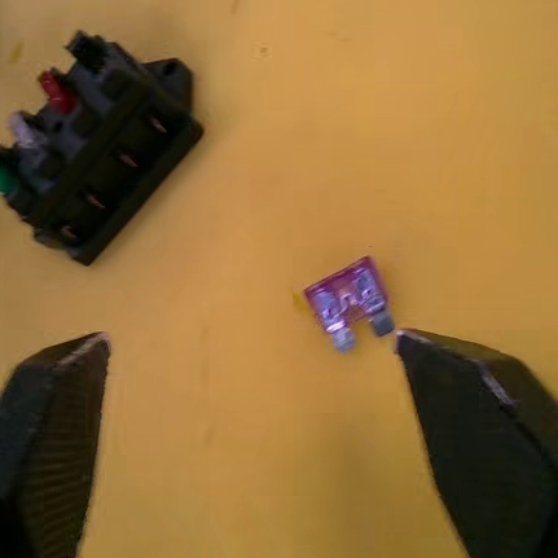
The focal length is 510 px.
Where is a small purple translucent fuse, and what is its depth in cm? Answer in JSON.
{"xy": [348, 297], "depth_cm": 12.2}
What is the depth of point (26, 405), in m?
0.069
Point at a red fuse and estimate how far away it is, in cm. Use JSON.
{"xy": [61, 99], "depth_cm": 15.7}
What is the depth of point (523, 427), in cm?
6.4
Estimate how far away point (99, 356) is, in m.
0.099
